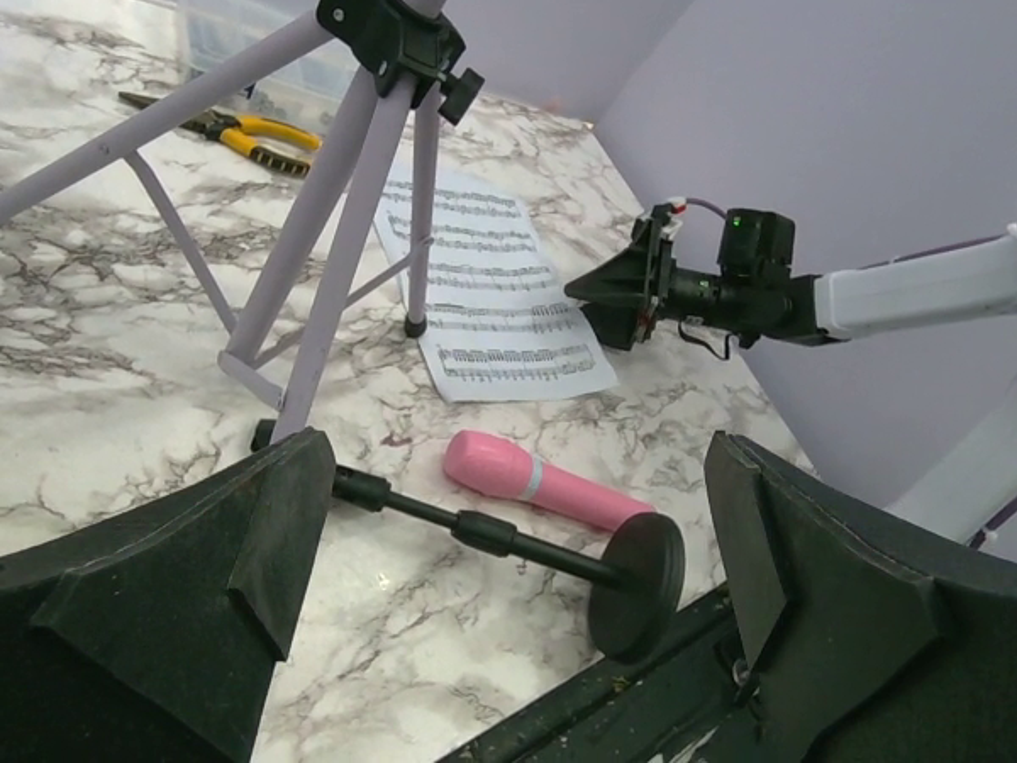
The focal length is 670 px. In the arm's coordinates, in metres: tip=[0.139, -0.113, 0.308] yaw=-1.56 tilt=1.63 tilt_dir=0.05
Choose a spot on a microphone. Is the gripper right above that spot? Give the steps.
Microphone: pixel (495, 467)
Going straight down, the gripper lands at: (198, 749)
Error right in the image ≈ 0.136 m
Error up in the image ≈ 0.201 m
Image right, in the arm's axes = (cos(yaw), sin(yaw)) = (cos(-1.56), sin(-1.56)) = (0.011, -1.000)
Image up, in the arm's axes = (-sin(yaw), cos(yaw)) = (1.000, 0.011)
Move = error right × image right + error up × image up = 0.136 × (0.011, -1.000) + 0.201 × (1.000, 0.011) = (0.202, -0.134) m
New position = tip + move = (0.139, -0.113) + (0.202, -0.134) = (0.341, -0.247) m
Length of the move = √(0.202² + (-0.134)²) = 0.242 m
Lined up (within 0.02 m)? 0.242 ≥ 0.02, so no
